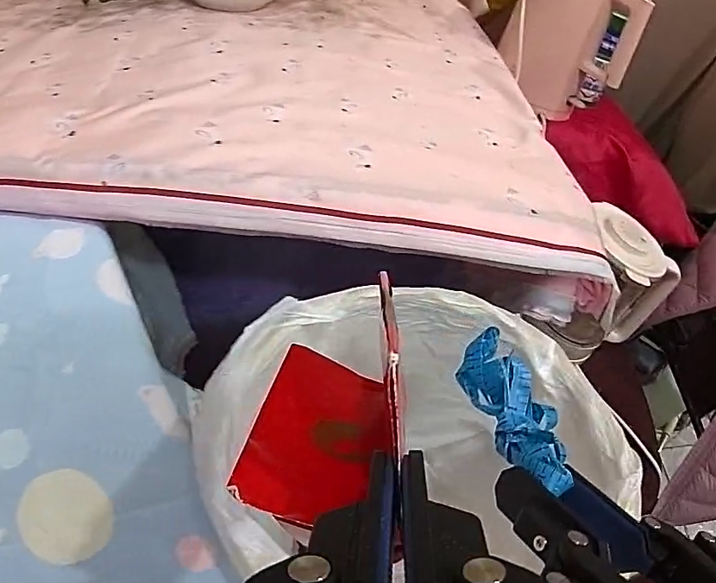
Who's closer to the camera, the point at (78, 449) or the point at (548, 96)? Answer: the point at (78, 449)
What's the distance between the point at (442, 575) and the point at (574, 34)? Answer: 77.1 cm
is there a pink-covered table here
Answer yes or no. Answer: yes
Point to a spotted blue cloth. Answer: (52, 388)
